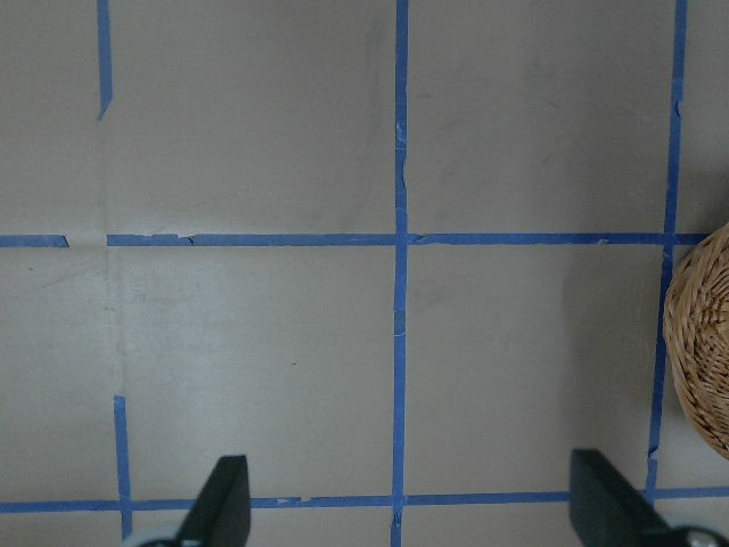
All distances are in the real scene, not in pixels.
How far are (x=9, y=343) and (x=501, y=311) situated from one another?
1.405 feet

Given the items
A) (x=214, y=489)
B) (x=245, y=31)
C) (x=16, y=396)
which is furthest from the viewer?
(x=16, y=396)

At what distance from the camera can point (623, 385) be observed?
48.1cm

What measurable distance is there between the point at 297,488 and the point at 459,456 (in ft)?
0.491

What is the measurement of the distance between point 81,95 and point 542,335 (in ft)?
1.447

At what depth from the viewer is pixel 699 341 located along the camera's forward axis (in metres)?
0.415

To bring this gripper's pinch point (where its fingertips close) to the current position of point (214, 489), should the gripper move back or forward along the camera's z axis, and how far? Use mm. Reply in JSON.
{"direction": "back", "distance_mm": 35}

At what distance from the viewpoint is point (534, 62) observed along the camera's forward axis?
1.455ft

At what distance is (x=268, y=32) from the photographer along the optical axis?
432 mm

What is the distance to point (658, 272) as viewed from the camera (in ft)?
1.541

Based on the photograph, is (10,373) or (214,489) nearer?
(214,489)

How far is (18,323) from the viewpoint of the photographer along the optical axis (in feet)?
1.486

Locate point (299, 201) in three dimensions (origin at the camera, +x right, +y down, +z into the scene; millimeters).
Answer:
(-58, -61, 449)

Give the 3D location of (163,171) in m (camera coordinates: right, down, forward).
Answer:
(-0.170, -0.085, 0.442)

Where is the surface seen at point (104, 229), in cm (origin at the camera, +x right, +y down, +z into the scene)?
(-22.1, -3.7, 44.6)

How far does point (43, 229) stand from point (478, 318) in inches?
14.93

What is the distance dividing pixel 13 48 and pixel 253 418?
366mm

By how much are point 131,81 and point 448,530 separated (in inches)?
18.95

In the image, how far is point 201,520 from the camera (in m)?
0.113

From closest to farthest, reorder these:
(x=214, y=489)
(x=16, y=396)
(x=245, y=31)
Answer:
(x=214, y=489)
(x=245, y=31)
(x=16, y=396)

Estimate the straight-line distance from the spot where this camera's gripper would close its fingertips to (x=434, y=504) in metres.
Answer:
0.366

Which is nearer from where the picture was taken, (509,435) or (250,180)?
(250,180)

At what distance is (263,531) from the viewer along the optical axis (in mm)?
484

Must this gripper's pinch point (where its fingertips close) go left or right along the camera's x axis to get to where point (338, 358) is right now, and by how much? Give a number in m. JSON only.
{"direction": "left", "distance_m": 0.036}

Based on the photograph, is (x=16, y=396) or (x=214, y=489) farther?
(x=16, y=396)

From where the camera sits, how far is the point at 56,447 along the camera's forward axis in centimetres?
46.7

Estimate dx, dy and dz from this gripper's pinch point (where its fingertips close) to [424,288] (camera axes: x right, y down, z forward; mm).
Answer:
(38, -44, 303)
